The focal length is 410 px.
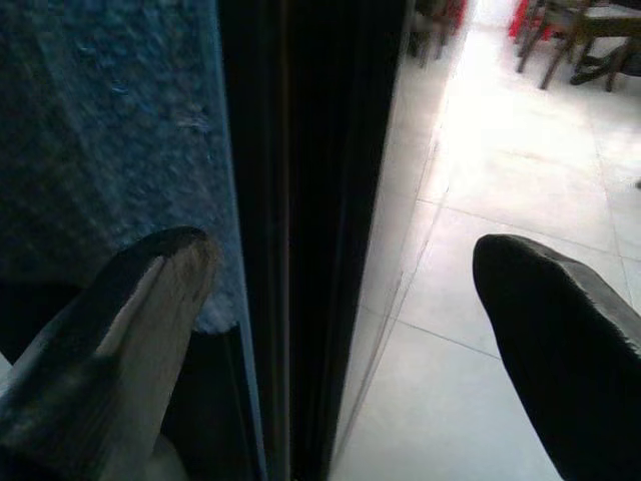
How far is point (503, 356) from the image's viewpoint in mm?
91

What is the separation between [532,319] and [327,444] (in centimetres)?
43.6

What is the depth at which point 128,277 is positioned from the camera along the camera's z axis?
69 millimetres

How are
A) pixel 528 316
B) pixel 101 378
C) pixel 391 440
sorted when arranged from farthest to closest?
pixel 391 440 → pixel 528 316 → pixel 101 378

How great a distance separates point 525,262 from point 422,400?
2.856 ft

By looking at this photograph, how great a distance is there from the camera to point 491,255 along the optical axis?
97 mm

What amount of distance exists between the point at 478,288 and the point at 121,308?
0.08 m

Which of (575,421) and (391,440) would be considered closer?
(575,421)

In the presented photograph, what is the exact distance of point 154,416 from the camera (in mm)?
72

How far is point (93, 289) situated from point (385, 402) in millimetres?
883

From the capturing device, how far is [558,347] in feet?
0.23

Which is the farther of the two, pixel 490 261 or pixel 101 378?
pixel 490 261

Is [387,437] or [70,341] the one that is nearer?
[70,341]

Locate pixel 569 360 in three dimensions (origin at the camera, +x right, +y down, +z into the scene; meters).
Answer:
(0.042, 0.021, 0.068)

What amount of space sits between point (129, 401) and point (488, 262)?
81 millimetres

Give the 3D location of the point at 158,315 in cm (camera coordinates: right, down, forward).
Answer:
(-2.8, 1.4, 7.1)

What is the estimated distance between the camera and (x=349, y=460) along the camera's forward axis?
0.80m

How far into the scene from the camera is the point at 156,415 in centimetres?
7.3

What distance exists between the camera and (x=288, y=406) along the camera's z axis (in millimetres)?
347

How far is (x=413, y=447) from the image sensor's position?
0.81 meters

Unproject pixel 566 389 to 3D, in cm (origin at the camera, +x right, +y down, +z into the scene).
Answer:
(4.2, 2.6, 6.9)

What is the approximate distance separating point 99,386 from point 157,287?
0.062 feet

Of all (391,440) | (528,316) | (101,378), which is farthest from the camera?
(391,440)
